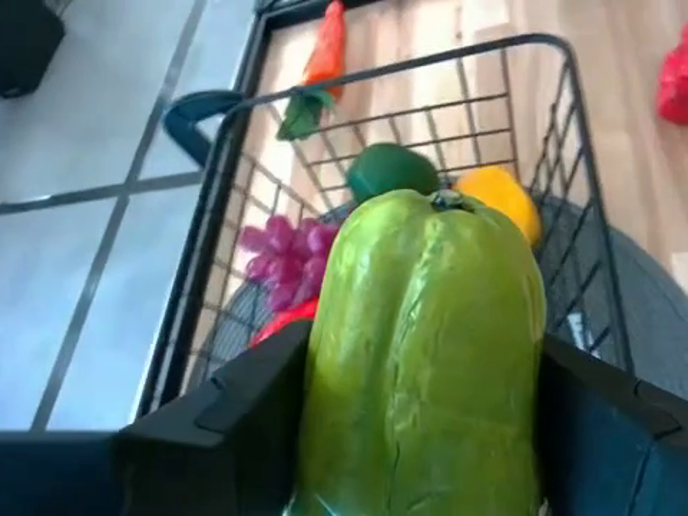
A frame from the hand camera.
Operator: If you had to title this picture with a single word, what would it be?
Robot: Produce
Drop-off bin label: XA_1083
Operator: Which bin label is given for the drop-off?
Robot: The drop-off bin label is XA_1083.
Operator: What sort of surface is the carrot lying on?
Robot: The carrot is lying on a light, wood-look surface.
Operator: Which is nearer to the camera, would you say: the green pepper @ 424,357 or point 674,136? Format: JSON
Robot: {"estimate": "green pepper @ 424,357"}
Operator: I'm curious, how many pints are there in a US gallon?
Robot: There are 8 US pints in a US gallon.
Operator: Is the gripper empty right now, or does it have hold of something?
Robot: Holding something
